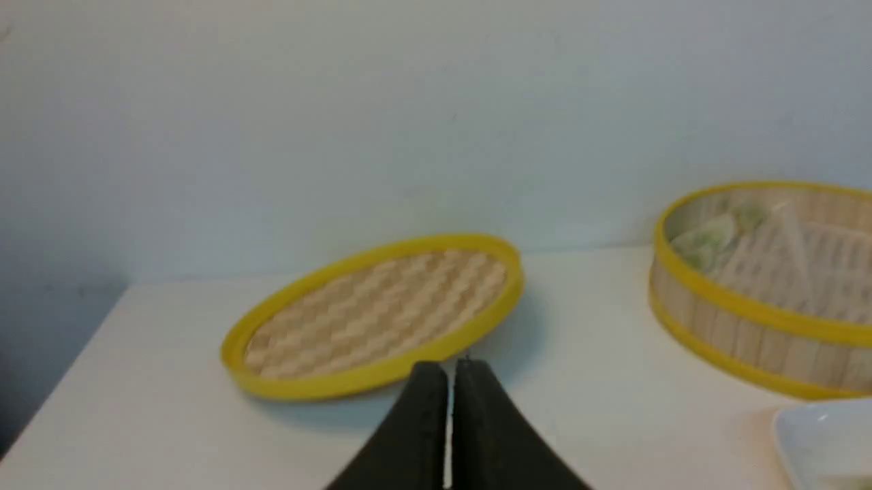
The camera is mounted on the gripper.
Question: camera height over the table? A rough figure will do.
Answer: The camera is at 32 centimetres.

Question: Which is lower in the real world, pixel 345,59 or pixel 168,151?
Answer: It's pixel 168,151.

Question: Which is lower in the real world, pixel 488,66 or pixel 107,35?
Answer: It's pixel 488,66.

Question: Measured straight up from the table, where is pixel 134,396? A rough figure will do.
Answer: Its height is 0 centimetres.

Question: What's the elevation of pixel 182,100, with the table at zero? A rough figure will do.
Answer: It's 17 centimetres up.

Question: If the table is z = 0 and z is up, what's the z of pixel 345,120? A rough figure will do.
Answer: It's 15 centimetres up.

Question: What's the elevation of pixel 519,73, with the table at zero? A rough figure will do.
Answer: Its height is 18 centimetres.

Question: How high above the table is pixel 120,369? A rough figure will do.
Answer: Its height is 0 centimetres.

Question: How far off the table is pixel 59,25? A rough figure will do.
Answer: Its height is 24 centimetres.

